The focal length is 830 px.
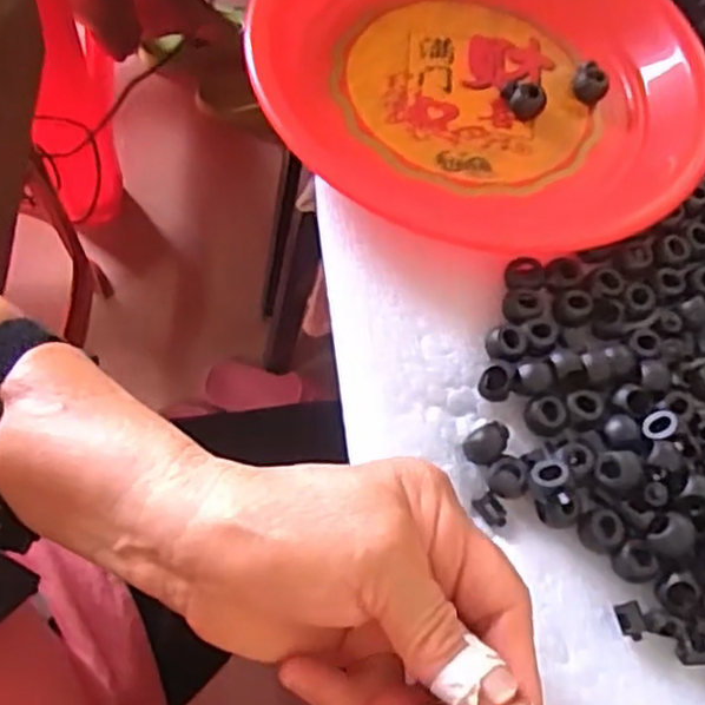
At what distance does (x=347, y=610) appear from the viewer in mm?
256

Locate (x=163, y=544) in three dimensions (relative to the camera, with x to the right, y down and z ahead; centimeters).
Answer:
(-6.2, 6.2, 26.5)

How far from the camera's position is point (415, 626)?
254mm

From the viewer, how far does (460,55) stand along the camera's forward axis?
442mm

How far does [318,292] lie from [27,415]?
653 millimetres

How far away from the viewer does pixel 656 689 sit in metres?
0.325

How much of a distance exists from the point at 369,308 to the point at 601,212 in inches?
4.66

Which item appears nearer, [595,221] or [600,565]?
[600,565]

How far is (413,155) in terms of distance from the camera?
1.336 ft

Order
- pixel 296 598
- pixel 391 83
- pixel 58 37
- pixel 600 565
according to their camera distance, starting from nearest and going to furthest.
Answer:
pixel 296 598
pixel 600 565
pixel 391 83
pixel 58 37

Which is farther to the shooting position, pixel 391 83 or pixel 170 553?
pixel 391 83

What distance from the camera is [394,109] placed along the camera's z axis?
419mm

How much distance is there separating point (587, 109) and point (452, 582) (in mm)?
278

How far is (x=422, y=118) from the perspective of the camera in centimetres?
42.0

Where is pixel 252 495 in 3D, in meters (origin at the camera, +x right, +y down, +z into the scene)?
(-0.032, 0.046, 0.262)

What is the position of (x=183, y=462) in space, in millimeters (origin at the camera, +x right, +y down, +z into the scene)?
(-58, 37, 276)

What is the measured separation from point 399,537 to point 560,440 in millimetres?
126

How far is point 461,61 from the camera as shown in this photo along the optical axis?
1.446ft

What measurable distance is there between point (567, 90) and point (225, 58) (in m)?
0.962

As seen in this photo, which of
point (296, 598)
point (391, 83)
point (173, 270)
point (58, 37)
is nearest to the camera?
point (296, 598)

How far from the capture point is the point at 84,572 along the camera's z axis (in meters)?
0.467

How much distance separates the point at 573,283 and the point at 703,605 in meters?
0.143
